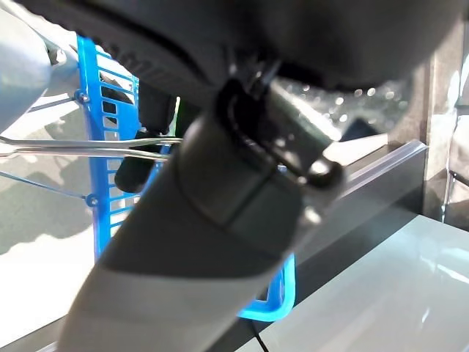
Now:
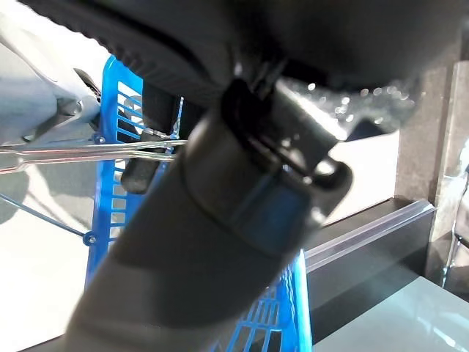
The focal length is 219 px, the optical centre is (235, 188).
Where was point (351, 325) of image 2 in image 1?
[354, 265]
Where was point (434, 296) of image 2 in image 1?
[436, 233]
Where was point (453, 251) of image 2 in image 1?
[449, 188]
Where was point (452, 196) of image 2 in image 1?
[443, 133]
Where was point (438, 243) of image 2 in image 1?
[433, 182]
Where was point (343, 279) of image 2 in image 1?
[341, 221]
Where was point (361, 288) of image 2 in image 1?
[360, 230]
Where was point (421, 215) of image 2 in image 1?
[413, 155]
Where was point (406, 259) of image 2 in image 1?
[402, 200]
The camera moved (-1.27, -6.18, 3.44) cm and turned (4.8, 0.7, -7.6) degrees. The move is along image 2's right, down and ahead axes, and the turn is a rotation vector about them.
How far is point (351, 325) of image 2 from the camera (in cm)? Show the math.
Same point in image 1: (354, 265)
Lens distortion: small
Corrected for the turn = (354, 265) rotated by (-4.8, -0.7, 7.6) degrees = (342, 301)
Parallax in y = 301 - 325 = -24 px
Pixels from centre = 301 - 188 = 113 px
Depth = (focal length * move down - pixels from centre * move ahead) / parallax = (219 * (-6.18) - 113 * 3.44) / (-24) = (-1353.42 - 388.72) / (-24) = -1742.14 / (-24) = 72.6 cm
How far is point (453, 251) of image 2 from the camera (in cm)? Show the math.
Same point in image 1: (449, 188)
Lens distortion: small
Corrected for the turn = (449, 188) rotated by (-4.8, -0.7, 7.6) degrees = (443, 234)
Parallax in y = 234 - 251 = -17 px
Pixels from centre = 234 - 188 = 46 px
Depth = (focal length * move down - pixels from centre * move ahead) / parallax = (219 * (-6.18) - 46 * 3.44) / (-17) = (-1353.42 - 158.24) / (-17) = -1511.66 / (-17) = 88.9 cm
